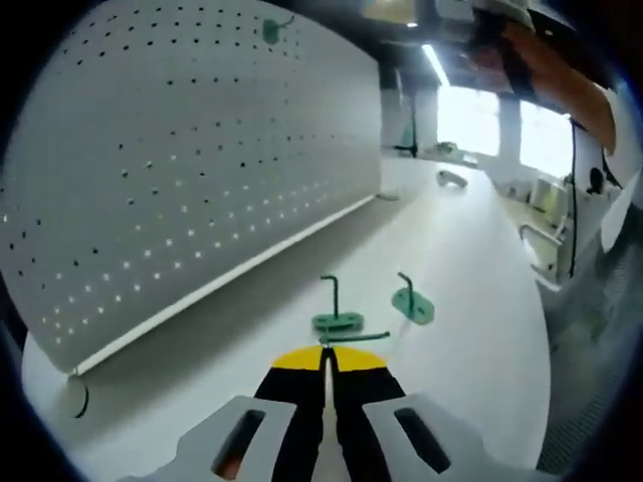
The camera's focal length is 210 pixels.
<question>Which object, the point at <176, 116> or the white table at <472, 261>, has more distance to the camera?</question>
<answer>the white table at <472, 261></answer>
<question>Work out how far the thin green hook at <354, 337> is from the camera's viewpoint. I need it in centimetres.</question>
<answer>16.1 cm</answer>
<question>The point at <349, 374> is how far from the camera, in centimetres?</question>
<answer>7.3 cm</answer>
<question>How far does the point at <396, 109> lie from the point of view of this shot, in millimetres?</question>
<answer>3899 mm</answer>
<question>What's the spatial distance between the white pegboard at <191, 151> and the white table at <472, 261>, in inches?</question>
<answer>14.3 in</answer>
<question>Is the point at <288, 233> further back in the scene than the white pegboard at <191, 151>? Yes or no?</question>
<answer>yes</answer>
